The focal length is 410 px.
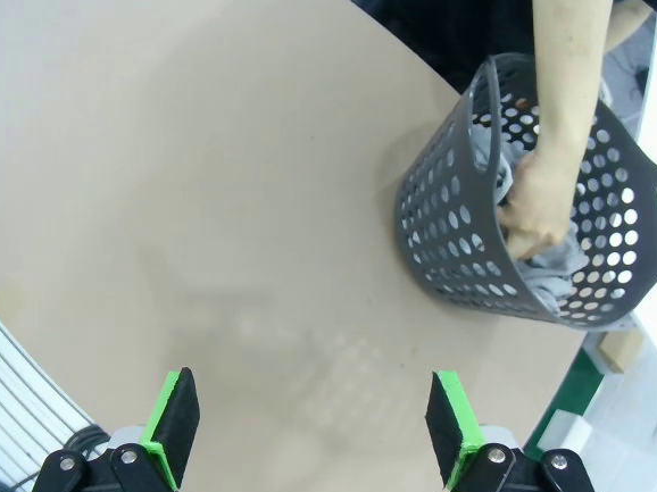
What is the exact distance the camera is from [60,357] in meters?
0.350

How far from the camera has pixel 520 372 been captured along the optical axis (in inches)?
19.10

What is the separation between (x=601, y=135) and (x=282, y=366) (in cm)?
40.5

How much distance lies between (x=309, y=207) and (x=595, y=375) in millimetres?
1604

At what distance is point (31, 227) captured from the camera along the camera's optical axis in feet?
1.185

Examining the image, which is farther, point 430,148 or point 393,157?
point 393,157

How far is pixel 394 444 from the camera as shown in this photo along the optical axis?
0.428 metres

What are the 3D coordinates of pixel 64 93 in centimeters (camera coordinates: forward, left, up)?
(39.1, 30.7, 18.3)

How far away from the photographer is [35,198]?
36.7cm

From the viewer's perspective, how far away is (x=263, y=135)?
0.445 meters

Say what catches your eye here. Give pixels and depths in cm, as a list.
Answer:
- training pants [550, 266]: 41.6 cm
- basket [452, 209]: 31.4 cm

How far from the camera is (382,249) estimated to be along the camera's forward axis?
460 mm

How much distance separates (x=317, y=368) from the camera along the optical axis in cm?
41.9

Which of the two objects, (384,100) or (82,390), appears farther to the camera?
(384,100)

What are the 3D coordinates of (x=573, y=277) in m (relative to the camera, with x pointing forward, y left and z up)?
(0.418, -0.283, -0.034)

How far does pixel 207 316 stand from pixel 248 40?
33.2cm

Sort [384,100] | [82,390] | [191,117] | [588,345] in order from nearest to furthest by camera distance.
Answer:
[82,390]
[191,117]
[384,100]
[588,345]

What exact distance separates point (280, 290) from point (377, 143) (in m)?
0.208
